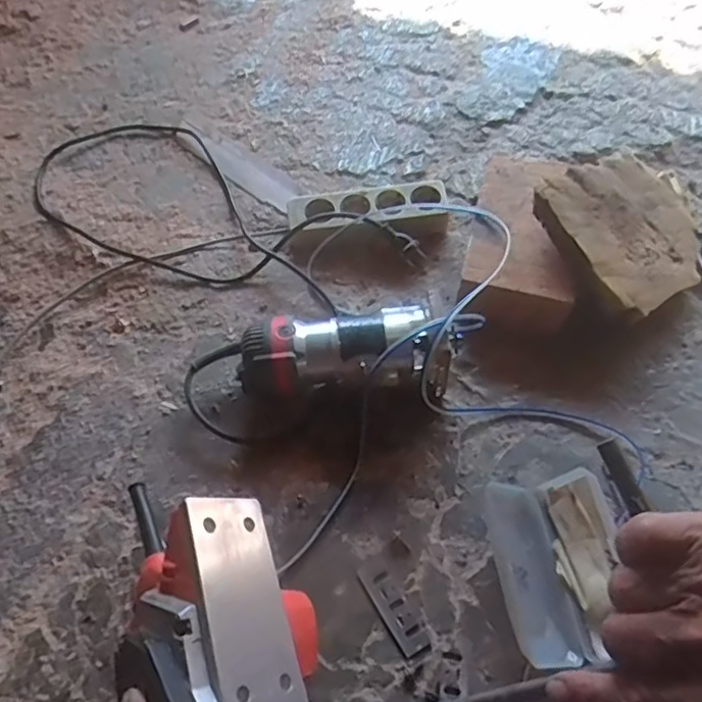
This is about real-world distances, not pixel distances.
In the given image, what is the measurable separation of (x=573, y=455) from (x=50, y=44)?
1.005 m

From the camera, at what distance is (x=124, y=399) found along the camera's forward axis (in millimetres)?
655

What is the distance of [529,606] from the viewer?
21.18 inches

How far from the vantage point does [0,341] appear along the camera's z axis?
2.308ft

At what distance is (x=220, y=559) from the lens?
44.8 cm

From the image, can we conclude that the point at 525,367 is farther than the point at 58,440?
Yes

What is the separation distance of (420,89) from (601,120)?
27.6 centimetres

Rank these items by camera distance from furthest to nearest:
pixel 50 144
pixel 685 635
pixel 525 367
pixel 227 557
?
pixel 50 144 → pixel 525 367 → pixel 227 557 → pixel 685 635

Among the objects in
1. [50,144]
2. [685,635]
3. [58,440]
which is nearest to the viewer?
[685,635]

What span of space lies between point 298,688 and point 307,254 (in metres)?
0.474

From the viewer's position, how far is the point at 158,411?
647 mm

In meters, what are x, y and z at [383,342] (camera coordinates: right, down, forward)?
(0.032, -0.009, 0.607)

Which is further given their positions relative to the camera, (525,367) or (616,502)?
(525,367)

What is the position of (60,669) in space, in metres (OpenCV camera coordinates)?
(-0.244, 0.268, 0.519)

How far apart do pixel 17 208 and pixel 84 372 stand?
0.282m

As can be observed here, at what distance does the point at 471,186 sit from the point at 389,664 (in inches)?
23.15

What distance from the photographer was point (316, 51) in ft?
3.313

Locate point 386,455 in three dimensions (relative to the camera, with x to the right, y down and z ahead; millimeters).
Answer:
(35, 105, 621)

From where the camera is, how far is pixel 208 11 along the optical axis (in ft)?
3.561

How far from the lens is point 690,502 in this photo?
59.5cm

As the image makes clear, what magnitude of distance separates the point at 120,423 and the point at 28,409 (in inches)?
4.16

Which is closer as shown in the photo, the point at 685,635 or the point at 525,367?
the point at 685,635

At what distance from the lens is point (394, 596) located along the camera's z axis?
1.804 ft
